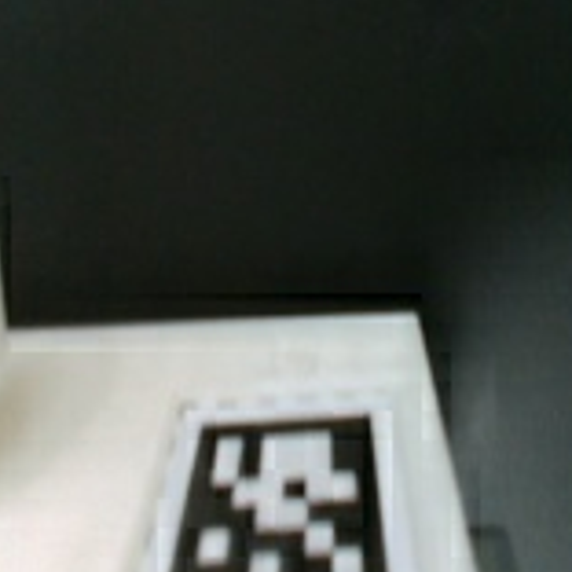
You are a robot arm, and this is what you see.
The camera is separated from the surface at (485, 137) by 0.084 m.
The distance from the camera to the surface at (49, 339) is 0.093 m.
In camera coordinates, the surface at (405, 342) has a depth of 0.088 m.
